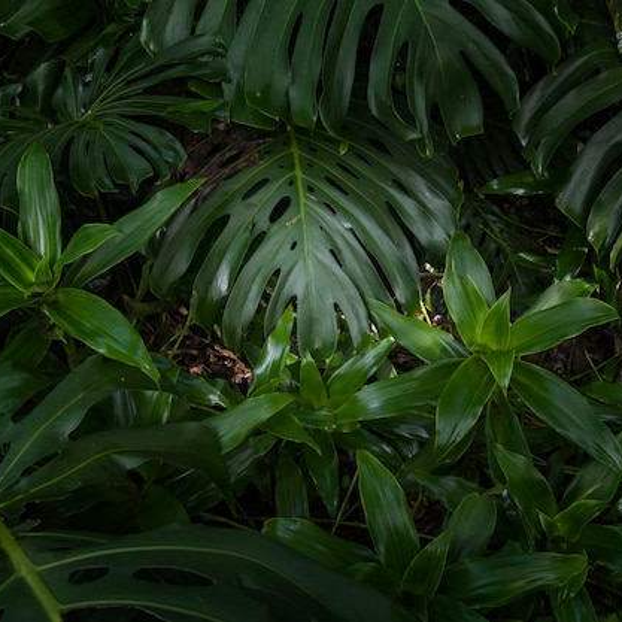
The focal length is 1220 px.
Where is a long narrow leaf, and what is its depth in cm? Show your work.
Pixel: (387, 513)
Edges: (364, 451), (404, 570)
Span in pixels = √((404 − 364)² + (570 − 451)²) = 126 px
Physical span ≈ 16.8 cm
Distance = focal length × physical span / span in pixels = 1220 × 16.8 / 126 = 162.7 cm
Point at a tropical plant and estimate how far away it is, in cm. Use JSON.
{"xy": [46, 270], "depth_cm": 168.4}
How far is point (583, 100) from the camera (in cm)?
205.3
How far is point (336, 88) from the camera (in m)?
1.976
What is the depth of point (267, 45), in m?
1.979
